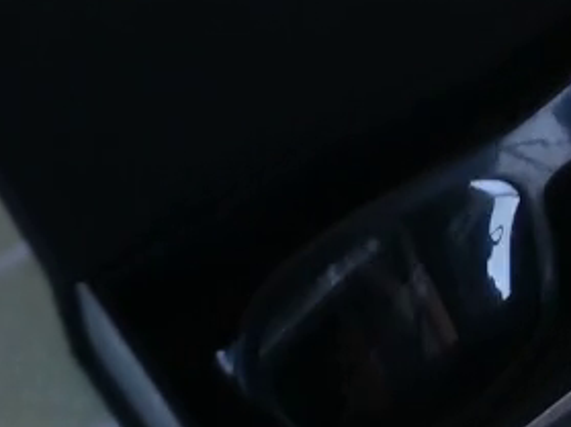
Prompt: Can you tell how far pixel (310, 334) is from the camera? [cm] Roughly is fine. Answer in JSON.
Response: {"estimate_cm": 20}

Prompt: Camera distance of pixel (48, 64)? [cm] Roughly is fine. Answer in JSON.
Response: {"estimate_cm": 21}

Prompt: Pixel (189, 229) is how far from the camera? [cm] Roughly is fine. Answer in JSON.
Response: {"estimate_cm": 20}

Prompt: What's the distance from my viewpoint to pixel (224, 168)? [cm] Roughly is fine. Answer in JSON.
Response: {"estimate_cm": 20}

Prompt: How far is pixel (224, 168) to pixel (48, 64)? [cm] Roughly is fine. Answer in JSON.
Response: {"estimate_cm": 3}

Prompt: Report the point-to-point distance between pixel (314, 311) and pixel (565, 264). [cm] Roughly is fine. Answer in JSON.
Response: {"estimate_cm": 5}

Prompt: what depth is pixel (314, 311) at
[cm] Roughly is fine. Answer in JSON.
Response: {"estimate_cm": 20}

